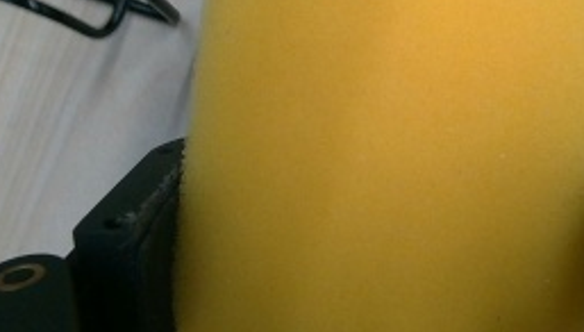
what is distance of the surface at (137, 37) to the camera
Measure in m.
Roughly 0.165 metres.
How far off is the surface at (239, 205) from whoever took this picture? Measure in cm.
7.2 centimetres.
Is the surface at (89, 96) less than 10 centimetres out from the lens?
no
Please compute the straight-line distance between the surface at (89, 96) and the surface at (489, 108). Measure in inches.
I'd say 5.4 inches.
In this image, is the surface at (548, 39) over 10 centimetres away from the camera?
no
